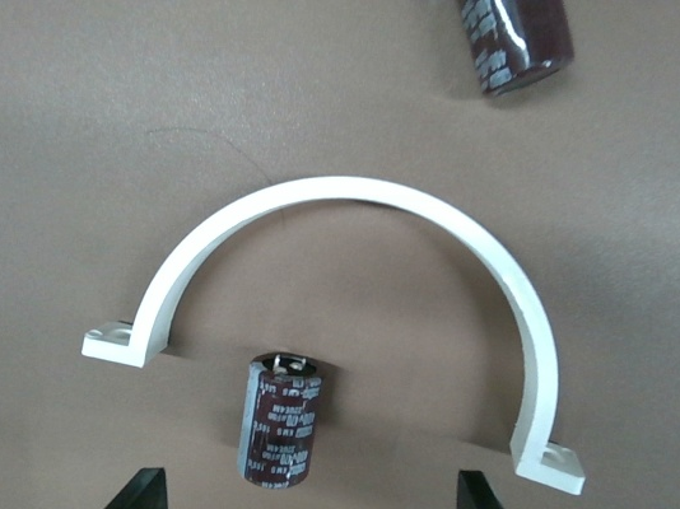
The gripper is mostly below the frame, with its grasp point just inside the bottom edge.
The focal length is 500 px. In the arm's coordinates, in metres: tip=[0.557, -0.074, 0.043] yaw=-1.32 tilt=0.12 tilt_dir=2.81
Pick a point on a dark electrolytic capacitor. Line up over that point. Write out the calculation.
Dark electrolytic capacitor: at (282, 420)
Where the gripper would land: (326, 432)
Gap right in the image ~ -0.014 m
Gap up in the image ~ 0.018 m
Image right, in the arm's axes = (cos(yaw), sin(yaw)) = (cos(-1.32), sin(-1.32)) = (0.248, -0.969)
Image up, in the arm's axes = (-sin(yaw), cos(yaw)) = (0.969, 0.248)
Move = gap right * image right + gap up * image up = -0.014 * (0.248, -0.969) + 0.018 * (0.969, 0.248) = (0.014, 0.018) m
Goal = tip + move = (0.557, -0.074) + (0.014, 0.018) = (0.571, -0.056) m
Length of the move = sqrt(0.014**2 + 0.018**2) = 0.023 m
Lined up already (within 0.02 m)? 0.023 >= 0.02, so no
